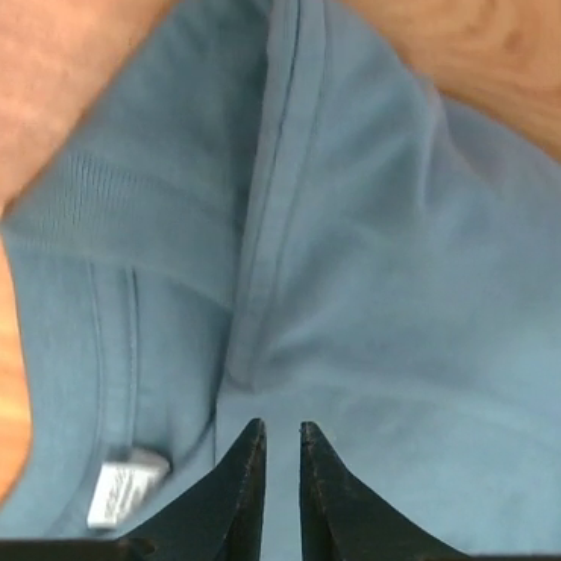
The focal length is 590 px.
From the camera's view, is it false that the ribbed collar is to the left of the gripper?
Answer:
No
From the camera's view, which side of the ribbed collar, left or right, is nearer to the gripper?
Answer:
Right
